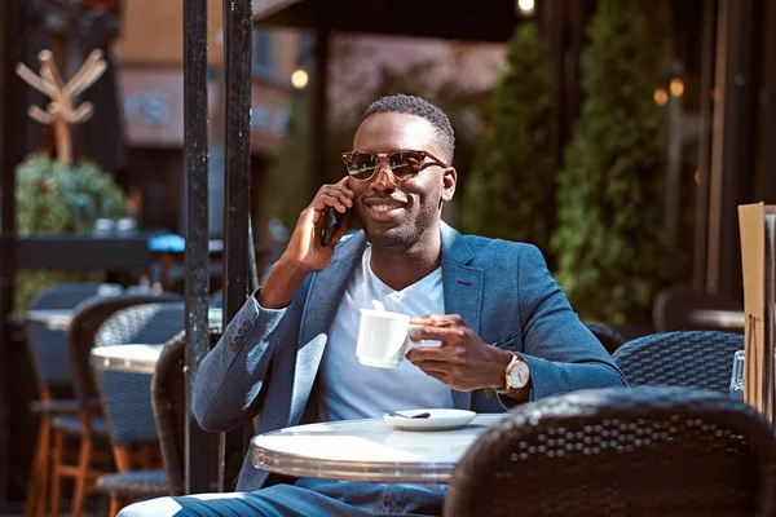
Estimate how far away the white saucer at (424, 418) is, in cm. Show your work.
Edges: (382, 418), (475, 418)
True size across the view ~ 16.2 cm
Apparent size = 475 - 382 = 93 px
Focal length ~ 1340 px
Distance = focal length * true size / apparent size = 1340 * 16.2 / 93 = 233.4 cm
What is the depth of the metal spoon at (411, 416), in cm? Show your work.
Edges: (385, 415), (430, 415)
True size across the view ~ 8.0 cm
Apparent size = 430 - 385 = 45 px
Distance = focal length * true size / apparent size = 1340 * 8.0 / 45 = 238.2 cm
